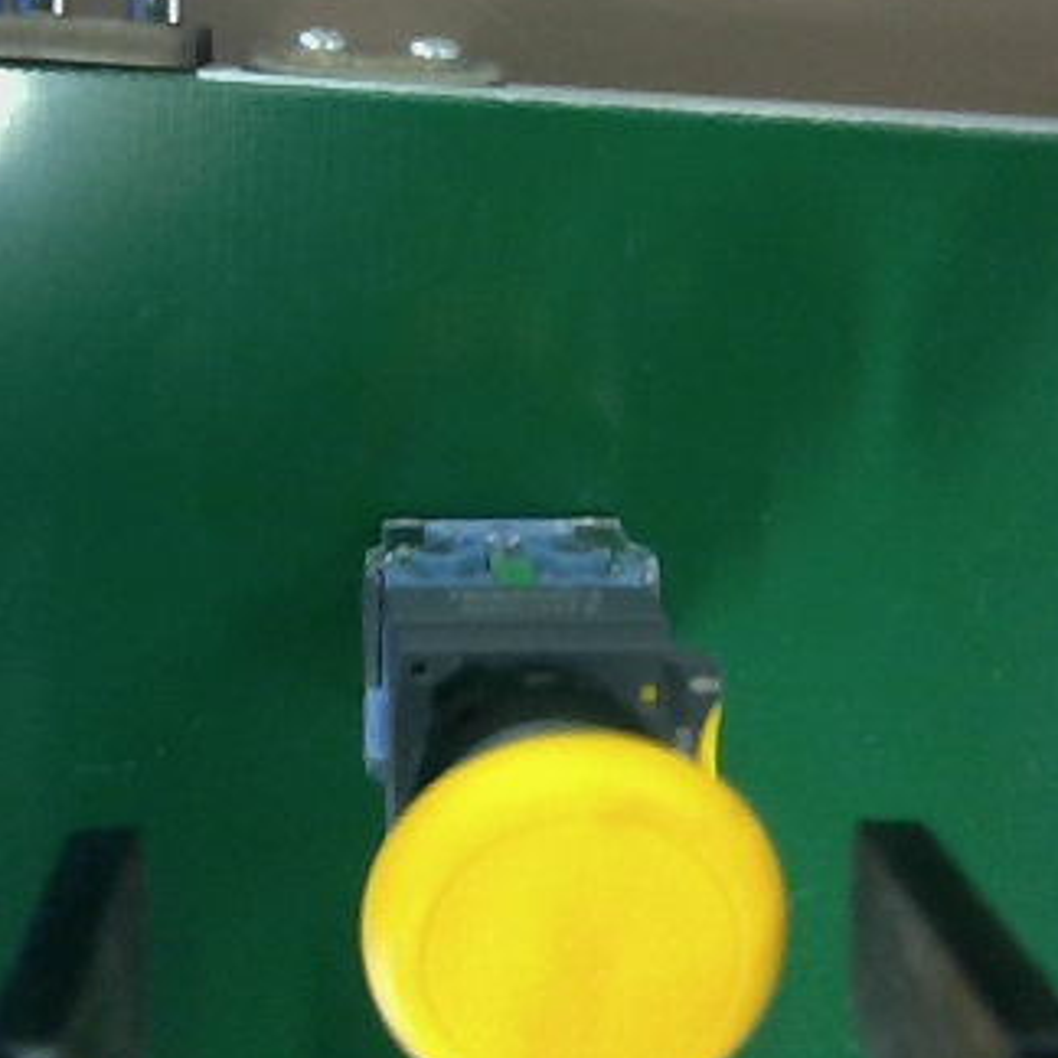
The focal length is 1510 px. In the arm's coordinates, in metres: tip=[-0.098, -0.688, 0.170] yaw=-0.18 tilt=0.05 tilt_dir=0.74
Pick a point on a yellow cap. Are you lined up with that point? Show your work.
Yellow cap: at (576, 896)
Where the gripper would land: (488, 891)
Offset right in the picture ≈ 0.007 m
Offset up in the picture ≈ 0.006 m
Picture right, in the arm's axes = (cos(yaw), sin(yaw)) = (cos(-0.18), sin(-0.18)) = (0.984, -0.179)
Picture up, in the arm's axes = (-sin(yaw), cos(yaw)) = (0.179, 0.984)
Move = offset right × picture right + offset up × picture up = 0.007 × (0.984, -0.179) + 0.006 × (0.179, 0.984) = (0.008, 0.005) m
Target = tip + move = (-0.098, -0.688) + (0.008, 0.005) = (-0.090, -0.683) m
Distance to move = √(0.008² + 0.005²) = 0.009 m
Lined up (within 0.02 m)? 0.009 < 0.02, so yes
